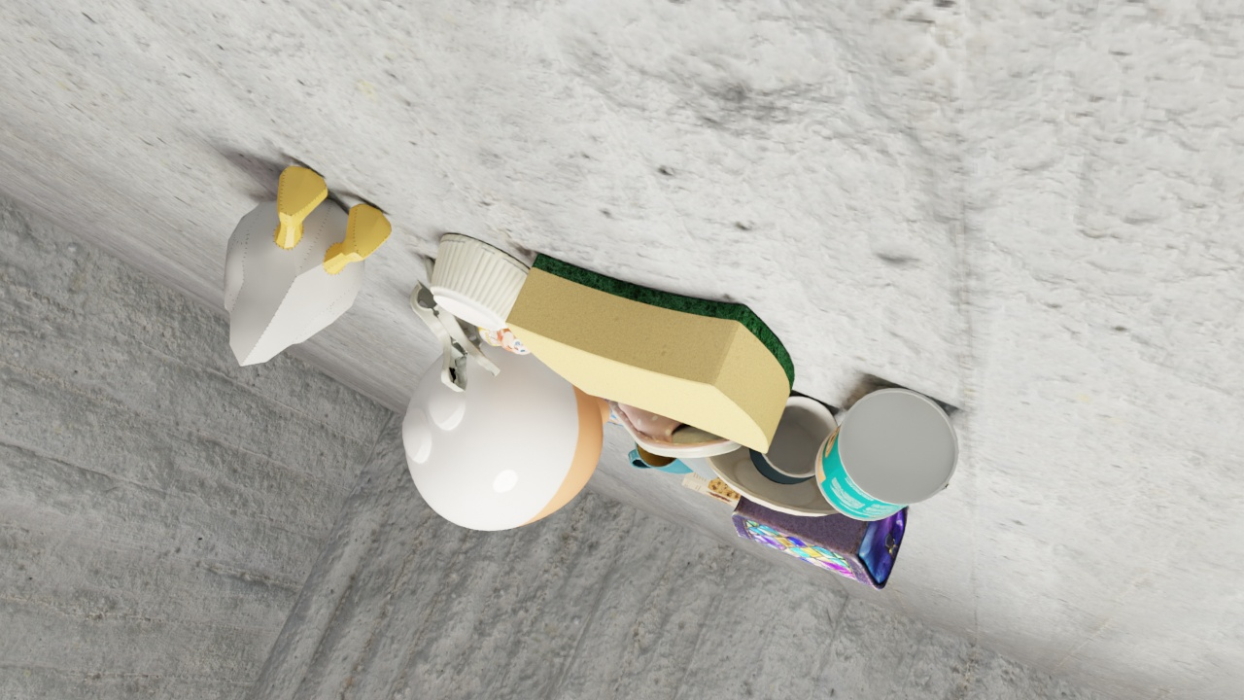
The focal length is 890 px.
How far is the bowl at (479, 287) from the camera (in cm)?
93.2
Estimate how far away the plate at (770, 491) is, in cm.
103.4
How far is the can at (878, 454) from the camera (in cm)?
82.1
